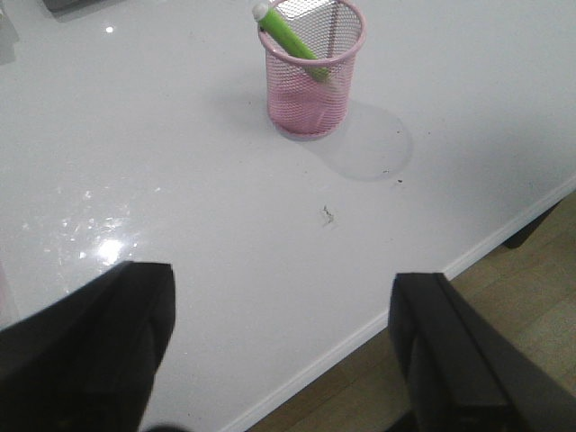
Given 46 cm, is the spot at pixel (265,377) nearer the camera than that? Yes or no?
yes
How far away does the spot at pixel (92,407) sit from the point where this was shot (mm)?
72 mm
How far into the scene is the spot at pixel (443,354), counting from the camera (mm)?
81 mm
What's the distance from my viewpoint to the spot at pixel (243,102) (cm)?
44.9 cm
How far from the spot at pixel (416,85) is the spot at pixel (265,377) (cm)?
32.0 cm
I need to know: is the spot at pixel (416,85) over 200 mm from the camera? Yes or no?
yes
